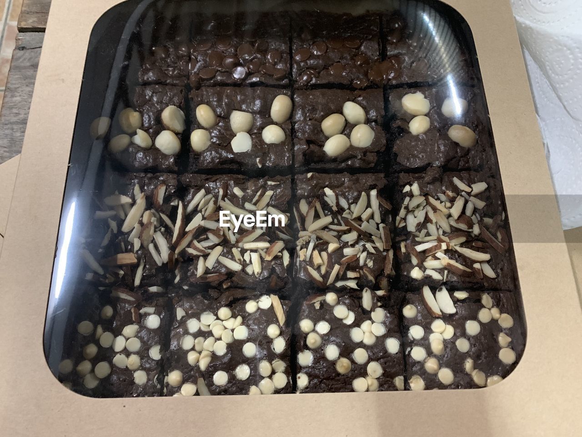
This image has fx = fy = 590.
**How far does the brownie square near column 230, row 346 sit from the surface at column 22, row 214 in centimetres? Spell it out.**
twelve centimetres

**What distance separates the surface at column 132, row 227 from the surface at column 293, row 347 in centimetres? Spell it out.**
ten centimetres

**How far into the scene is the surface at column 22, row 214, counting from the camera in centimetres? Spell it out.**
twenty-eight centimetres

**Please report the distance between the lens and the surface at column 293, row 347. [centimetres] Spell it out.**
twenty-eight centimetres

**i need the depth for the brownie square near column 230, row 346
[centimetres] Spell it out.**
twenty-eight centimetres

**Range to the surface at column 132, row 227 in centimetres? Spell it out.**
twenty-nine centimetres

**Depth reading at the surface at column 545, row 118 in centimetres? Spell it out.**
thirty-six centimetres

